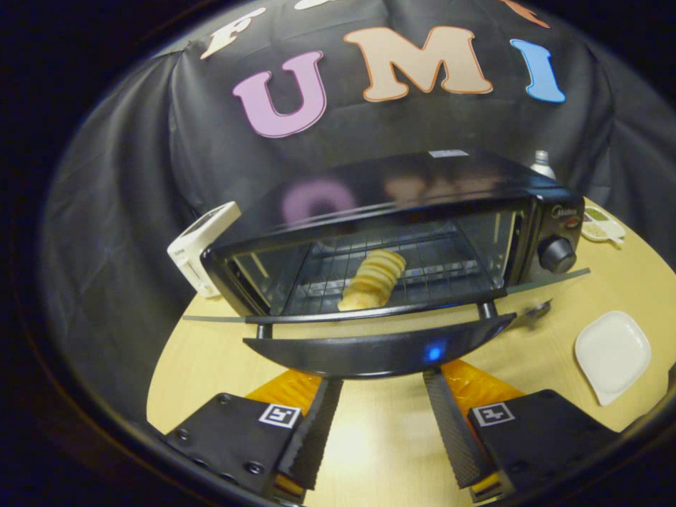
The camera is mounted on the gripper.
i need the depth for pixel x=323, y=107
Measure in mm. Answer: 521 mm
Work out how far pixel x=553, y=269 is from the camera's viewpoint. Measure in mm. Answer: 132 mm
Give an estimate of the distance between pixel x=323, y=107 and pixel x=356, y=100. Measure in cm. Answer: 9.3 cm
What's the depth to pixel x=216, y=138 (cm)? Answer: 62.1 cm
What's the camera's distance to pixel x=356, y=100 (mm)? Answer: 492 mm
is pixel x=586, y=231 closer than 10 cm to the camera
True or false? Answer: false
